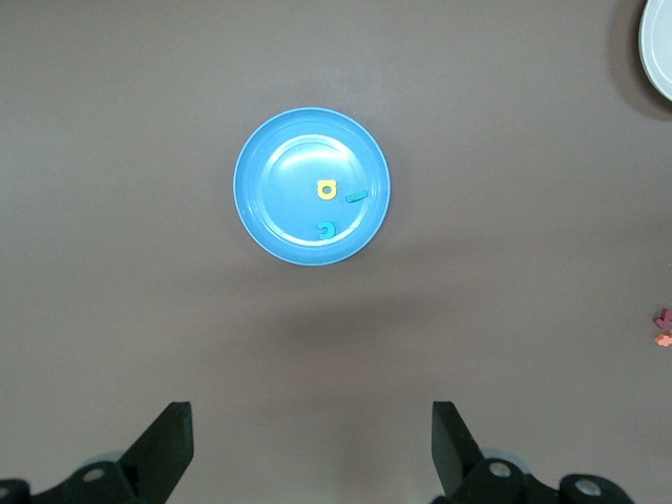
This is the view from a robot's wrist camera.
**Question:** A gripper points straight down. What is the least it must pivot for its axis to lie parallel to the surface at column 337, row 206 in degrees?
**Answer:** About 90 degrees

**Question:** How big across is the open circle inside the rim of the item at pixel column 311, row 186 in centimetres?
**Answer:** About 18.7 cm

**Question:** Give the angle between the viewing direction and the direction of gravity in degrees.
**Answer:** About 11 degrees

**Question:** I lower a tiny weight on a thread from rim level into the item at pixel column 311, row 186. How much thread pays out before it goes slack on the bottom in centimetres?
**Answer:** About 1.5 cm

